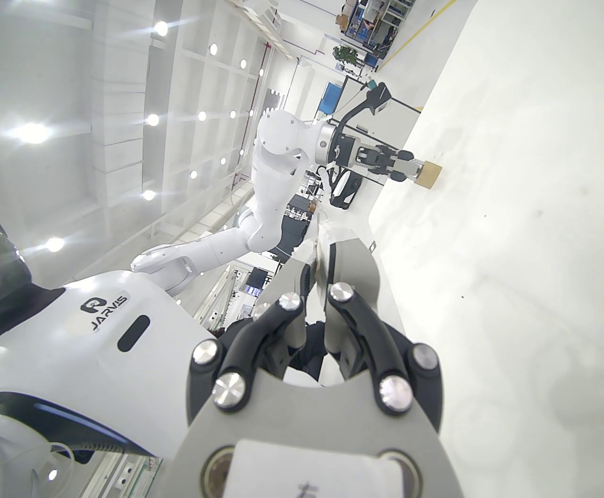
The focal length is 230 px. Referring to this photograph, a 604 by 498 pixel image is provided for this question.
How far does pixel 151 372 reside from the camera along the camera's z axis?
35.3 centimetres

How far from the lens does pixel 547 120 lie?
22.9cm

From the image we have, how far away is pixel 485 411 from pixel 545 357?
77 millimetres

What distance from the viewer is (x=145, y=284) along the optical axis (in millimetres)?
442

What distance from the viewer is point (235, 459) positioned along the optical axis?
4.6 cm

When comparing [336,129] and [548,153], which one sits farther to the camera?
[336,129]

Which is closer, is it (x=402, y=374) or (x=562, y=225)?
(x=402, y=374)

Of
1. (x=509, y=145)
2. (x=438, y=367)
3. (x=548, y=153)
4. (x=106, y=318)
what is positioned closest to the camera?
(x=438, y=367)

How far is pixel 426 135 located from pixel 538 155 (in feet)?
1.055

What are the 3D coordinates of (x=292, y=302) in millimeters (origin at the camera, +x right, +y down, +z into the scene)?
(-5, 24, 82)

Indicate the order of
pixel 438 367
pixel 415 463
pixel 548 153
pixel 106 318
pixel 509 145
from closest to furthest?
pixel 415 463 < pixel 438 367 < pixel 548 153 < pixel 509 145 < pixel 106 318

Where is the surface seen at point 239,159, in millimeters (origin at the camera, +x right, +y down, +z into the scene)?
(-1869, -2131, 6180)

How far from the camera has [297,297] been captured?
0.084m

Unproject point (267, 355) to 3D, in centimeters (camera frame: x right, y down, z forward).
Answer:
(-1.3, 3.9, 7.3)

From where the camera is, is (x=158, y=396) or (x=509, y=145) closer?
(x=509, y=145)

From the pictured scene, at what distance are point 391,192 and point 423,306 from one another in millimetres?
352

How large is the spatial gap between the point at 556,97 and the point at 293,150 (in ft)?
1.129

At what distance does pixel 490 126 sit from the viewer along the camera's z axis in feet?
1.050

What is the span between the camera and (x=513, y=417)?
17.2 cm

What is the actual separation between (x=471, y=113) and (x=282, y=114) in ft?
1.044

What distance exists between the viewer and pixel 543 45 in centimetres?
25.7

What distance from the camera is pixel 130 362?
0.338m

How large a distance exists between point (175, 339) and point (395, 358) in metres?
0.473
